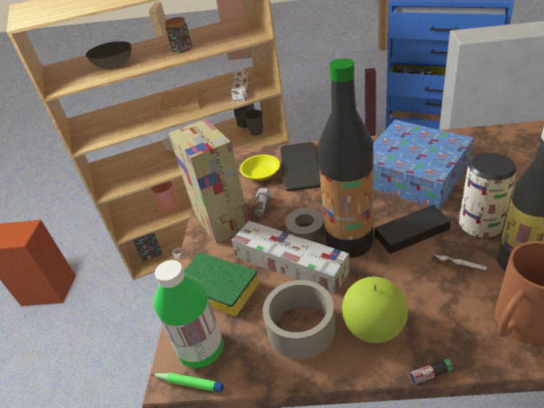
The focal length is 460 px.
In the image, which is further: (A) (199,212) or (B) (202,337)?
(A) (199,212)

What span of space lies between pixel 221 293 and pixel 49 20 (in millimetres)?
1126

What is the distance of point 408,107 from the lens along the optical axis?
2.481 meters

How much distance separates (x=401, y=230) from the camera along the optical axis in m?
0.715

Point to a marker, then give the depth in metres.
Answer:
(190,382), 0.583 metres

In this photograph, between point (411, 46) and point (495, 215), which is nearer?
point (495, 215)

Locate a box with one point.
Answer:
[412,229]

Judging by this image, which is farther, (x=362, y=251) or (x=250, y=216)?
(x=250, y=216)

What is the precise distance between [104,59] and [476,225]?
1305 millimetres

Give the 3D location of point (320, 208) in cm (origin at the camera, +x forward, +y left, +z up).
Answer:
(81.4, -8.6, -0.8)

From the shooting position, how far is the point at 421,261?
68.9 cm

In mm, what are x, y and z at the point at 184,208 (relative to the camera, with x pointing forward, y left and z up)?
(1999, 369, -20)

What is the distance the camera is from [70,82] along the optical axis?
5.112ft

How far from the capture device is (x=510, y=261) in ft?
1.749

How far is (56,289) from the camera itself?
1939 mm

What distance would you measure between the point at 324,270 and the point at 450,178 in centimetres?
29.3

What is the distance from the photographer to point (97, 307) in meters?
1.939

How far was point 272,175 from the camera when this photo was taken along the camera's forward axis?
88.6 cm

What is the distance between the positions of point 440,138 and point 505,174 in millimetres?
215
